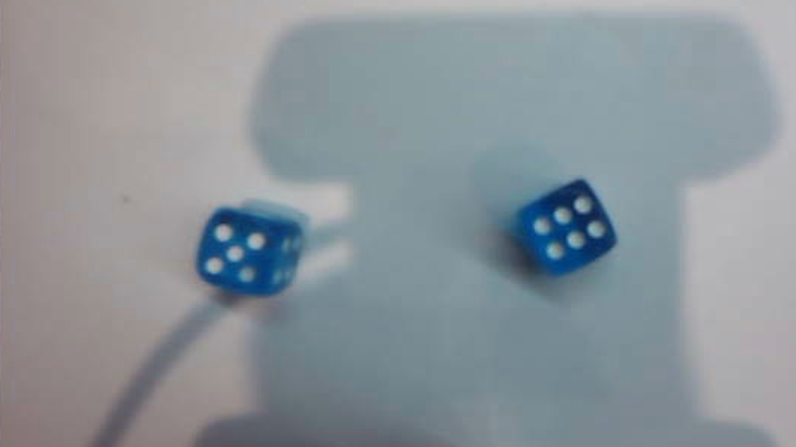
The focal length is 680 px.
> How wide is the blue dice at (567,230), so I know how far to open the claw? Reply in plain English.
It's about 12 millimetres across.
